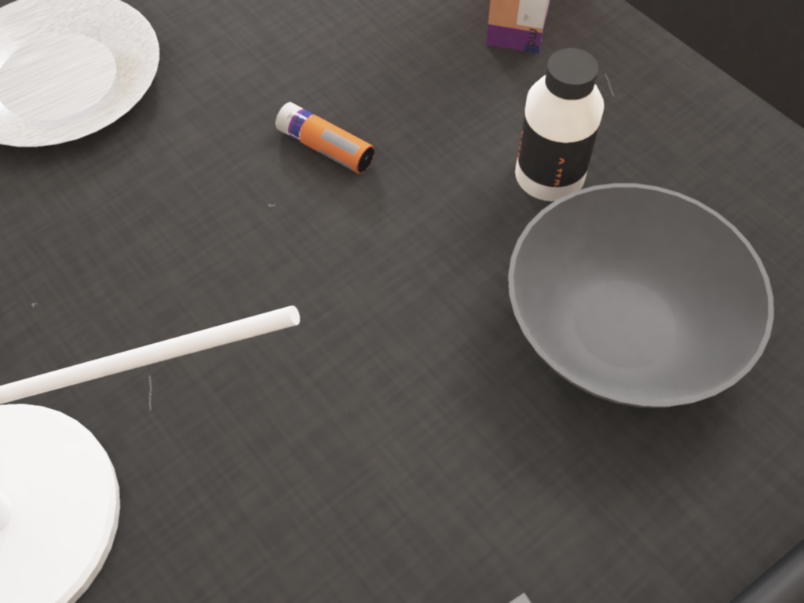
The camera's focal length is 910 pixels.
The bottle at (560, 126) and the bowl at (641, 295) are 11.6 cm apart.
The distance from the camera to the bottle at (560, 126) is 55.3 cm.
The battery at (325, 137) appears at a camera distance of 61.7 cm.
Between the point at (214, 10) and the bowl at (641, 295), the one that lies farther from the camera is the point at (214, 10).
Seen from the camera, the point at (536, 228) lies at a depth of 55.0 cm.
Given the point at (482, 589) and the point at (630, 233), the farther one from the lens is the point at (630, 233).
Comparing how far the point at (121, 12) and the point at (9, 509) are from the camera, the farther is the point at (121, 12).
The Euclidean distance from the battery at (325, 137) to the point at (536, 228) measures 16.4 cm.
